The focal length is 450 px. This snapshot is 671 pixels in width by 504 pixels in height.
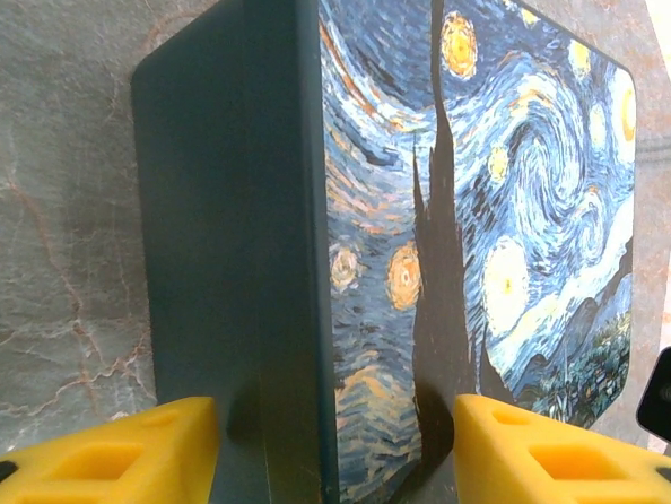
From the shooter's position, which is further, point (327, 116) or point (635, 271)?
point (635, 271)

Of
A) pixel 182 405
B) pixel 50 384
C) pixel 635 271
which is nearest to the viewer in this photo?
pixel 182 405

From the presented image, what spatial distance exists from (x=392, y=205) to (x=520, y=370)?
6.5 cm

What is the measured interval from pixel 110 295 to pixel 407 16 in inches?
3.78

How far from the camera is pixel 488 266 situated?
0.099m

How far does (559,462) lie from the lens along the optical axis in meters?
0.072

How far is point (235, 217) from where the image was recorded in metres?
0.081

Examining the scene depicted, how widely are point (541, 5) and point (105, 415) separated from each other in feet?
1.098

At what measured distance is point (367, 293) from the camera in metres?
0.072

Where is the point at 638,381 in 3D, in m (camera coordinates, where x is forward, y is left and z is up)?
(0.513, -0.348, -0.149)

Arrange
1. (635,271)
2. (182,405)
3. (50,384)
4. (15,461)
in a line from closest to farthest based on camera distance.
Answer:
1. (15,461)
2. (182,405)
3. (50,384)
4. (635,271)

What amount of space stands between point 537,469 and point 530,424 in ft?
0.048

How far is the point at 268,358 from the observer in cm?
7.4

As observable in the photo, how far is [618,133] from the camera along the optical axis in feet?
0.512

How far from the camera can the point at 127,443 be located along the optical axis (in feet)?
0.231

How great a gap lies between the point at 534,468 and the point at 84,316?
4.11 inches

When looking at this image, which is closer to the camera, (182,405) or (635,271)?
(182,405)

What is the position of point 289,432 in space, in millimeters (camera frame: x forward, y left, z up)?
(72, 7, -29)

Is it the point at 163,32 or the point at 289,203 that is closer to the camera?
the point at 289,203

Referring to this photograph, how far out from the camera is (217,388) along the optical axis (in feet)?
0.303

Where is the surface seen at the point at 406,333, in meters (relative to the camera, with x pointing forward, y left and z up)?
(0.079, -0.013, -0.015)

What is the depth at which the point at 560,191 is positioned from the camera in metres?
0.125

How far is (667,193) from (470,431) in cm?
65.4
